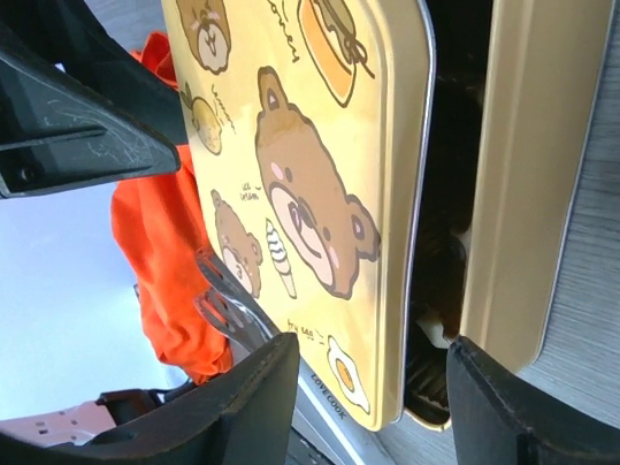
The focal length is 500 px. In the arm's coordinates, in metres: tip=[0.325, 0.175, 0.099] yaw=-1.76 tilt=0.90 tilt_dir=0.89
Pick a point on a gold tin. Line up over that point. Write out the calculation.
Gold tin: at (525, 173)
Going straight down, the gripper lands at: (539, 255)
Gap right in the image ≈ 0.012 m, ignoring height (the point only appears left of the landing spot because of the viewpoint)
Gap up in the image ≈ 0.045 m
Image right, in the arm's axes = (cos(yaw), sin(yaw)) = (cos(-1.76), sin(-1.76)) = (-0.188, -0.982)
Image up, in the arm's axes = (-sin(yaw), cos(yaw)) = (0.982, -0.188)
Move = gap right · image right + gap up · image up = 0.012 · (-0.188, -0.982) + 0.045 · (0.982, -0.188) = (0.042, -0.020) m
New position = tip + move = (0.325, 0.175) + (0.042, -0.020) = (0.367, 0.155) m
Length of the move = √(0.042² + (-0.020)²) = 0.047 m
Lined up already (within 0.02 m)? 0.047 ≥ 0.02, so no
